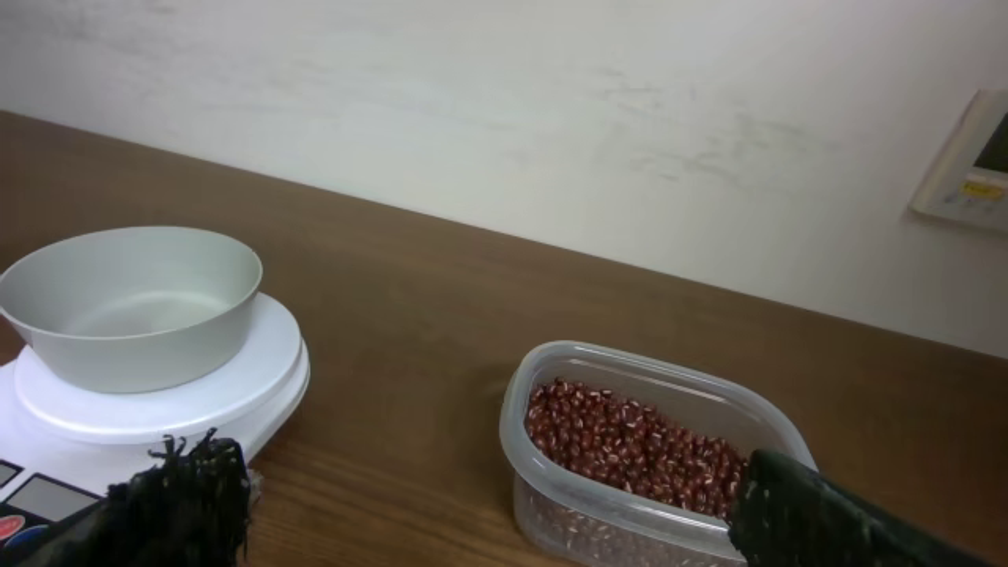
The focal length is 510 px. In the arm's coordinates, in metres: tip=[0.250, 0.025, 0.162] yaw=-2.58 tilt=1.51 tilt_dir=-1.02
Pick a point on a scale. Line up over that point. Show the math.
Scale: at (79, 433)
Spot straight below the gripper: below the picture
Error right in the picture ≈ -0.183 m
Error up in the picture ≈ 0.114 m
Picture right, in the arm's axes = (cos(yaw), sin(yaw)) = (cos(-2.58), sin(-2.58)) = (-0.846, -0.533)
Picture up, in the arm's axes = (-sin(yaw), cos(yaw)) = (0.533, -0.846)
Move = error right × picture right + error up × picture up = -0.183 × (-0.846, -0.533) + 0.114 × (0.533, -0.846) = (0.216, 0.001) m
Goal = tip + move = (0.250, 0.025) + (0.216, 0.001) = (0.466, 0.026) m
Distance to move = √(0.216² + 0.001²) = 0.216 m
Lined up before moving (within 0.02 m)? 0.216 ≥ 0.02, so no
